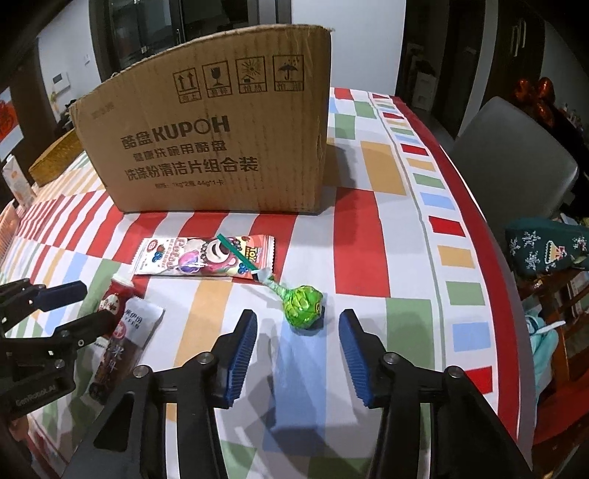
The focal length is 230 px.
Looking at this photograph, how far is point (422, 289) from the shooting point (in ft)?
0.503

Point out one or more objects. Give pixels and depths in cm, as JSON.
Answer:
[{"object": "green-wrapped lollipop", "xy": [303, 304], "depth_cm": 12.6}, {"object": "cardboard box", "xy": [221, 147], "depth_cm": 14.2}, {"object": "tablecloth", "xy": [368, 228], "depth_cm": 18.7}]

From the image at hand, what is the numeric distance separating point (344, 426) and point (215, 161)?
0.649 feet

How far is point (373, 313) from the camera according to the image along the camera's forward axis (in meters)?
0.145

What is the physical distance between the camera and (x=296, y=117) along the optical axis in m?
0.120

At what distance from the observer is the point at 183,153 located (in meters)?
0.145

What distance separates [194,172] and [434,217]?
8.79 inches

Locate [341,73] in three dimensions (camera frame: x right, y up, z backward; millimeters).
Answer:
(239, 996, -950)

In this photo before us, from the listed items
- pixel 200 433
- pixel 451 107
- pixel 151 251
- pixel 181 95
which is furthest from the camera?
pixel 451 107

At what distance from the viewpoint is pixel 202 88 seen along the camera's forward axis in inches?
4.05

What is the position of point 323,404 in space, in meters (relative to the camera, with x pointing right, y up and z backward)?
(0.015, -0.089, -0.113)

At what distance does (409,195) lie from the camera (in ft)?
0.702

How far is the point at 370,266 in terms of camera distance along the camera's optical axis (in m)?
0.166

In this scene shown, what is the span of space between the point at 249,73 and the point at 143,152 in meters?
0.110

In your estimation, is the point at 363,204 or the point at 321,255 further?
the point at 363,204

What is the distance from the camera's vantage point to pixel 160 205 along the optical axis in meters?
0.196

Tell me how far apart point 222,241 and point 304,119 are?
0.105 m

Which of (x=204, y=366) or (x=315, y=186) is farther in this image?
(x=315, y=186)
